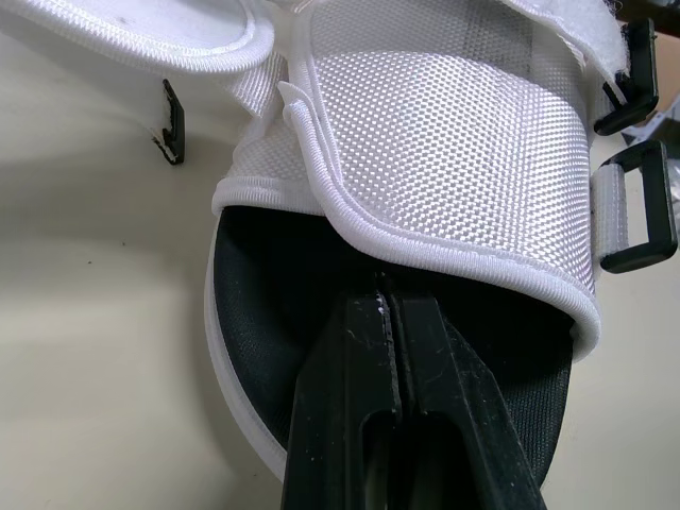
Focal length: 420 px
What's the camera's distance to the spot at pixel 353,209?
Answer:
Estimated at 0.083 m.
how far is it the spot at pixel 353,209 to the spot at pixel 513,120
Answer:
It comes to 0.048 m.
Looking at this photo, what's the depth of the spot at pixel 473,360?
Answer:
It's 0.065 m away.
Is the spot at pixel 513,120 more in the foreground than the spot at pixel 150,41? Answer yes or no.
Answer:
no
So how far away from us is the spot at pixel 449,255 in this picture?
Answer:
Looks like 0.079 m.
